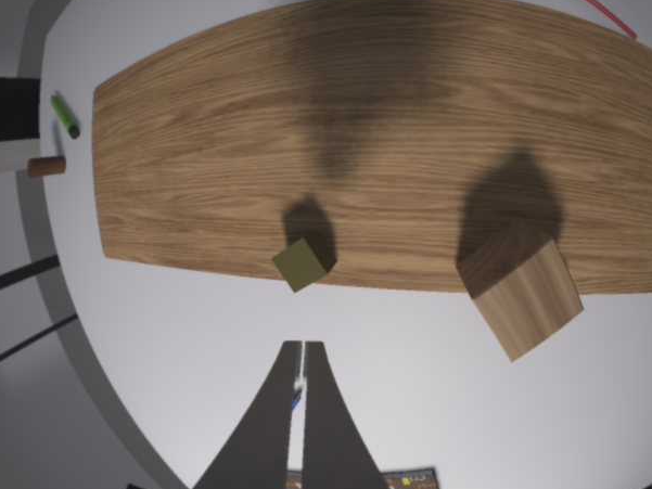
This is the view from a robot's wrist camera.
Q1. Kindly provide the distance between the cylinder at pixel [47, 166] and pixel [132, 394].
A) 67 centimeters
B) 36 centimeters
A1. B

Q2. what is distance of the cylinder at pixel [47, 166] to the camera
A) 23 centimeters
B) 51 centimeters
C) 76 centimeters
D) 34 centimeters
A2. A

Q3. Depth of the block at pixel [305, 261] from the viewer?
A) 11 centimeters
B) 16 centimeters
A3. B

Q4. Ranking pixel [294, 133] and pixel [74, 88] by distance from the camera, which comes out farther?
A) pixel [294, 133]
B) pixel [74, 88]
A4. B

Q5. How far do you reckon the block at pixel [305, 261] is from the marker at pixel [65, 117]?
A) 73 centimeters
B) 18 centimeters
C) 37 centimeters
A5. C

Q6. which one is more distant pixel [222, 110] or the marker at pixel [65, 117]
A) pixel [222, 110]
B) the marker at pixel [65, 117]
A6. B

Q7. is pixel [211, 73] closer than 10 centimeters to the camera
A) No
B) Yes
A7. A

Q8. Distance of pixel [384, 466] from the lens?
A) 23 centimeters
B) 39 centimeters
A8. A

